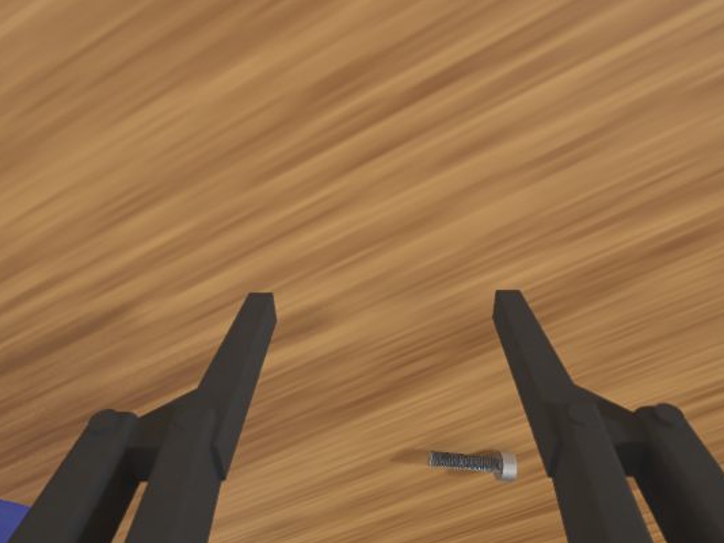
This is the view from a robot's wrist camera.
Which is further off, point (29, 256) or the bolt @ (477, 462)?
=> The bolt @ (477, 462).
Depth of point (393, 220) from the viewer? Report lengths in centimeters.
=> 14.4 cm.
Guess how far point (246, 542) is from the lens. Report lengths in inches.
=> 8.9 in.
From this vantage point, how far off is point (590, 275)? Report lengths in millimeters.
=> 153 mm.
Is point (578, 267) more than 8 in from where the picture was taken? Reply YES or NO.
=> NO.
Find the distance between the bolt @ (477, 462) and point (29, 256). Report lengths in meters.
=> 0.173 m.
